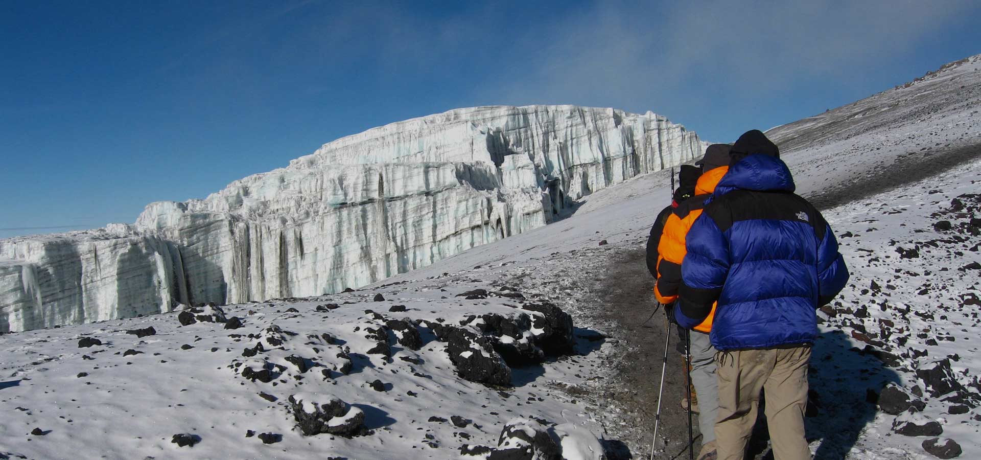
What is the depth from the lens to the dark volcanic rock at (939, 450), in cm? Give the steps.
Opposite edges: (922, 447), (962, 450)
Real span across the line of sight ≈ 33.4 cm
Span in pixels = √((962 − 922)² + (450 − 447)²) = 40 px
Focal length ≈ 560 px
Distance = focal length × real span / span in pixels = 560 × 33.4 / 40 = 467.6 cm
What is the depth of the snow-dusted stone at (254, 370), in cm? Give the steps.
Opposite edges: (240, 372), (272, 372)
Real span across the line of sight ≈ 33.5 cm
Span in pixels = 272 − 240 = 32 px
Distance = focal length × real span / span in pixels = 560 × 33.5 / 32 = 586.2 cm
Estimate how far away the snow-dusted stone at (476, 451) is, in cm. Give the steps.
Opposite edges: (459, 448), (490, 453)
Real span across the line of sight ≈ 27.6 cm
Span in pixels = √((490 − 459)² + (453 − 448)²) = 31 px
Distance = focal length × real span / span in pixels = 560 × 27.6 / 31 = 498.6 cm
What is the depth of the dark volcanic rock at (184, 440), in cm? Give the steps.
Opposite edges: (171, 440), (201, 440)
Real span across the line of sight ≈ 25.0 cm
Span in pixels = 201 − 171 = 30 px
Distance = focal length × real span / span in pixels = 560 × 25.0 / 30 = 466.7 cm
